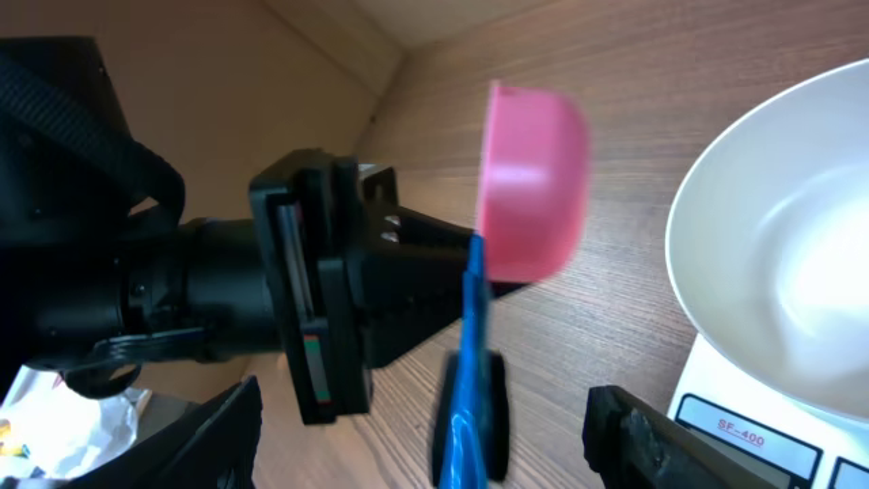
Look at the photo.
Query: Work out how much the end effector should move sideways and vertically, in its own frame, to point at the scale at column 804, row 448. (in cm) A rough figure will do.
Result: It's 19cm right and 12cm down.
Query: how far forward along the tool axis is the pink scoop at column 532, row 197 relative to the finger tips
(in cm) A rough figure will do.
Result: 6cm forward.
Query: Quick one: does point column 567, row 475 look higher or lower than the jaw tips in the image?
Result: Point column 567, row 475 is lower in the image.
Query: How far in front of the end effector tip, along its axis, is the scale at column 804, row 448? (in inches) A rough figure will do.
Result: 4in from the fingertips.
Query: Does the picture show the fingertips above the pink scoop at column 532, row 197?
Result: Nope.
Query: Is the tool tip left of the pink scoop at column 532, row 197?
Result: yep
